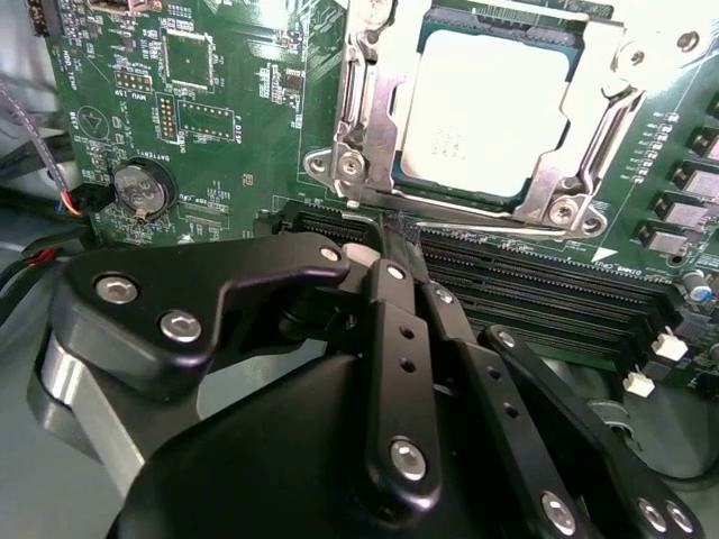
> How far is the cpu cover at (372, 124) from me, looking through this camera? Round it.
Judging by eye, the cpu cover at (372, 124) is 14cm from the camera.
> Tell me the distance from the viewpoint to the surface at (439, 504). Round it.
From the lens, the surface at (439, 504) is about 7cm away.
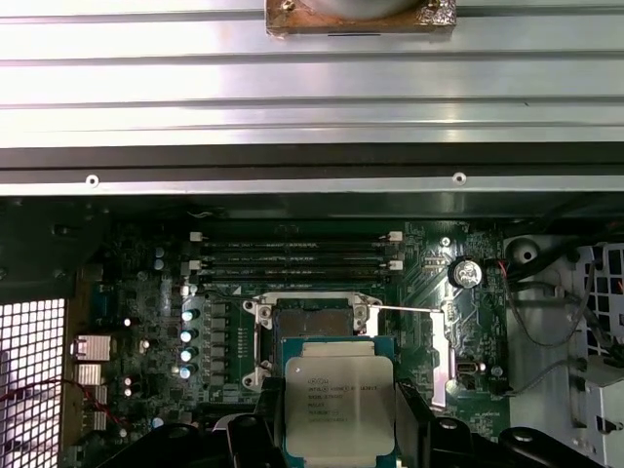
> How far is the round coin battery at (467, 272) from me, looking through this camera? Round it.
Judging by eye, the round coin battery at (467, 272) is 28cm from the camera.
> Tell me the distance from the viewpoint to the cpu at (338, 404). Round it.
From the lens, the cpu at (338, 404) is about 15cm away.
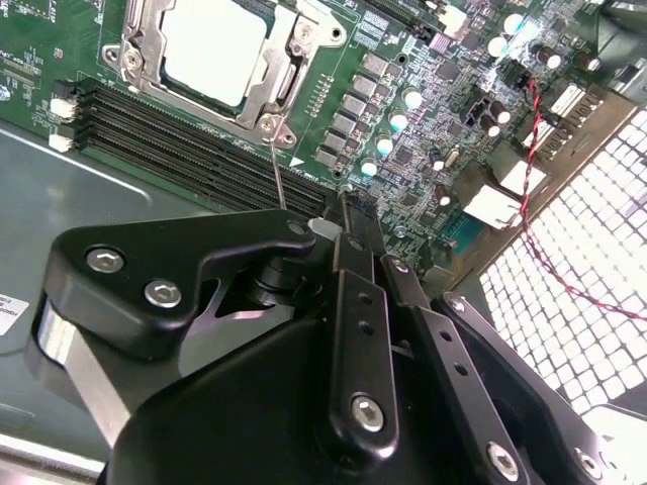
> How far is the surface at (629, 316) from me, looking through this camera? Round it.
Judging by eye, the surface at (629, 316) is 13cm from the camera.
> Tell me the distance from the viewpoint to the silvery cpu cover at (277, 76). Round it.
From the lens, the silvery cpu cover at (277, 76) is about 19cm away.
